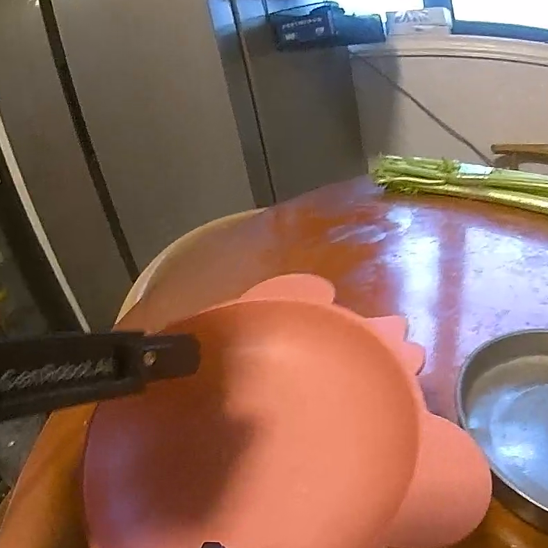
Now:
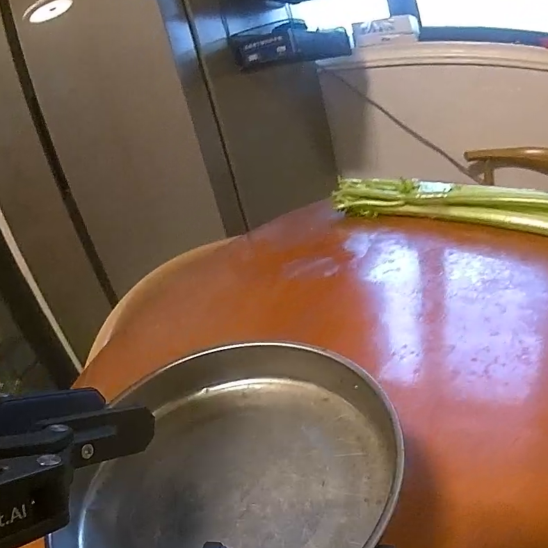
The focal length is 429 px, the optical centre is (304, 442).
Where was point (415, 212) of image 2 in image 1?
[455, 192]
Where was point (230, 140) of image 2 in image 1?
[264, 116]
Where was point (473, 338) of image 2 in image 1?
[524, 305]
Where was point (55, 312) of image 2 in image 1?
[71, 282]
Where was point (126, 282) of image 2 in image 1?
[151, 249]
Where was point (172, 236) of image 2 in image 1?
[200, 208]
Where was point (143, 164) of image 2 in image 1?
[175, 134]
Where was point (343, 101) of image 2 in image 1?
[373, 88]
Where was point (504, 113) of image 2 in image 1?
[532, 110]
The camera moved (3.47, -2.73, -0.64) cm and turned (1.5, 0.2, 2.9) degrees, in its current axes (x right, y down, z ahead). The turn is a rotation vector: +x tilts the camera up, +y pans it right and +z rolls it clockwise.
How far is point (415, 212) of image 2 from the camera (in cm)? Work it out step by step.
Same point in image 1: (455, 192)
Lens distortion: too large to triangulate
Estimated depth ≈ 45.9 cm
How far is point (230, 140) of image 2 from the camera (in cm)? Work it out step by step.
Same point in image 1: (264, 116)
Lens distortion: too large to triangulate
Estimated depth ≈ 73.3 cm
